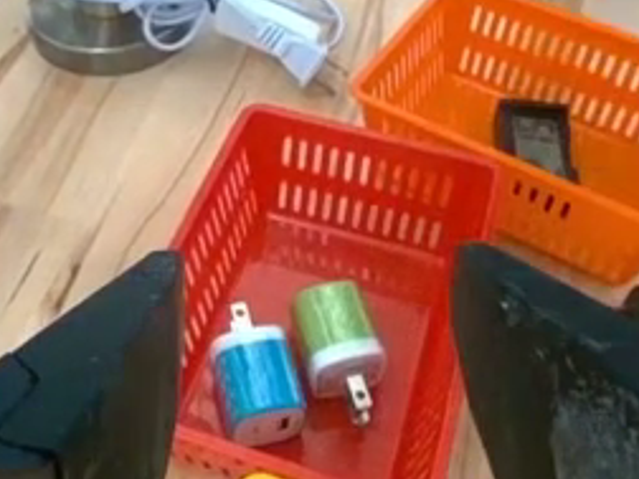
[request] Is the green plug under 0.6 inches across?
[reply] no
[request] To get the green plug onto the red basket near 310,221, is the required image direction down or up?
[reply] up
